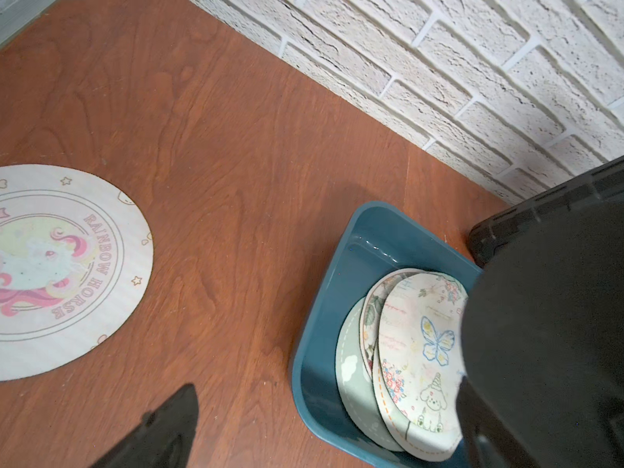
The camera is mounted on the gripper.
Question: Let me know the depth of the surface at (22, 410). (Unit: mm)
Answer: 216 millimetres.

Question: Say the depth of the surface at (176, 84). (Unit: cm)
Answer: 35.7 centimetres.

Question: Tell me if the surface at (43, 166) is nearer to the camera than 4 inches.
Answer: No.

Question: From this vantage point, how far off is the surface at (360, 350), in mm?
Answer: 321 millimetres.

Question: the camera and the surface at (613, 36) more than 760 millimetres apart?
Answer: No.

